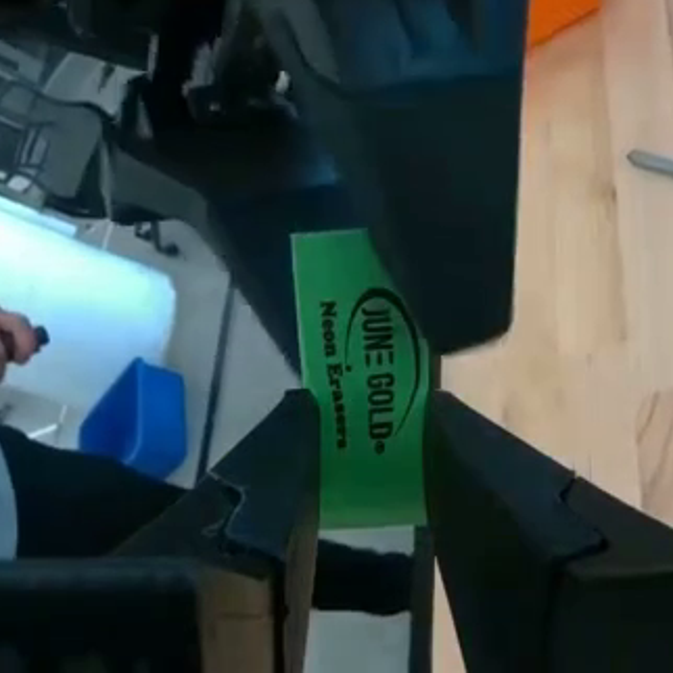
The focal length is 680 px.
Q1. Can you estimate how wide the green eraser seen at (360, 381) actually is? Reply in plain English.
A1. The estimated width of the green eraser seen at (360, 381) is 2.0 centimetres.

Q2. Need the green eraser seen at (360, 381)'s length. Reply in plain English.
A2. Based on the photo, the length of the green eraser seen at (360, 381) is estimated at 4.8 centimetres.

